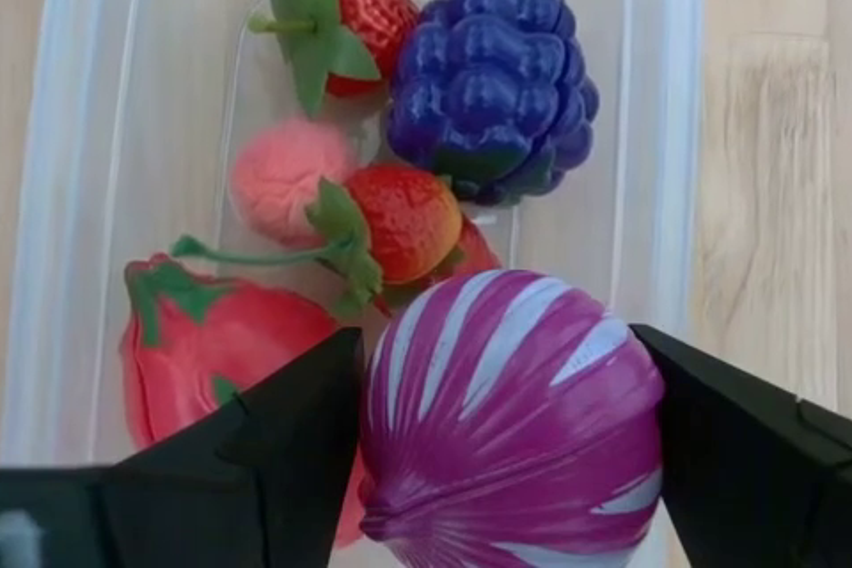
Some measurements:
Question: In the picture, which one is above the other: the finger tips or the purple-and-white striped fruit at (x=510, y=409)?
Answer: the finger tips

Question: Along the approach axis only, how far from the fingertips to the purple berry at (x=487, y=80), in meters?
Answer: 0.026 meters

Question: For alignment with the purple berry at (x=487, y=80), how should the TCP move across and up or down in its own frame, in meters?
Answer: 0.001 meters to the left, then 0.047 meters up

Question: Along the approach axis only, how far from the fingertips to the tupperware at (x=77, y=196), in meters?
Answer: 0.045 meters

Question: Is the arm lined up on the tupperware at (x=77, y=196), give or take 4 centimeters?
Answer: no

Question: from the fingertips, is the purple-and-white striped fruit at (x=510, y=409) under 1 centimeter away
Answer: no

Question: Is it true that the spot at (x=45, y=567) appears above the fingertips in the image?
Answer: no

